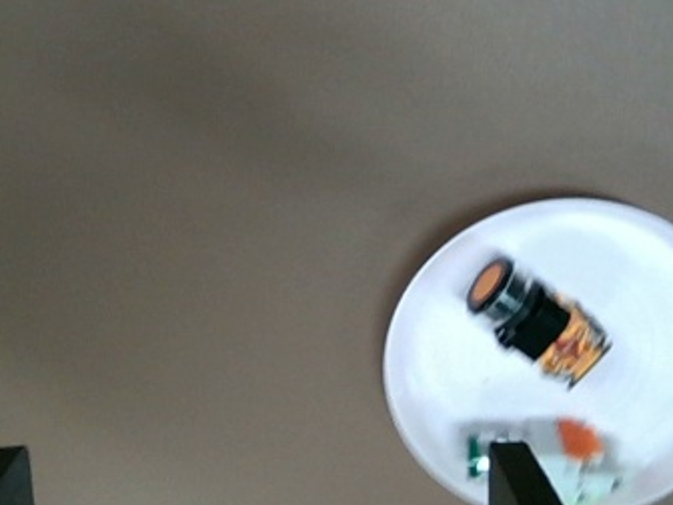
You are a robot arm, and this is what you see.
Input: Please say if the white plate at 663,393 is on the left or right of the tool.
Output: That's right.
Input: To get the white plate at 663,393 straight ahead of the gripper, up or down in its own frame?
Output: Move the gripper down.
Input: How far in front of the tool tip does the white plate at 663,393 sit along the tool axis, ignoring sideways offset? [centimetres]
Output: Approximately 23.4 cm.
